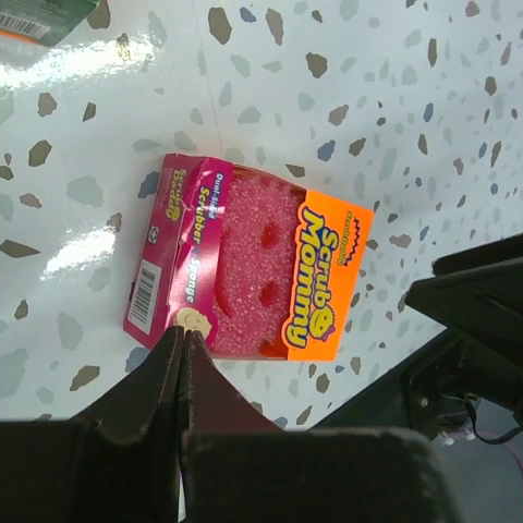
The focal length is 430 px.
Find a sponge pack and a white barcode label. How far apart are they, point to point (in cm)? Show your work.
Sponge pack: at (252, 255), depth: about 23.1 cm
White barcode label: at (146, 291), depth: about 22.5 cm
Gap across the image: about 6.0 cm
Depth gap = 23.1 - 22.5 = 0.6 cm
Distance = sqrt(gap across the image^2 + depth gap^2) = sqrt(6.0^2 + 0.6^2) = 6.0 cm
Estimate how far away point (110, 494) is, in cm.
4.4
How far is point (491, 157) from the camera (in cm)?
41.7
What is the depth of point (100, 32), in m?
0.204
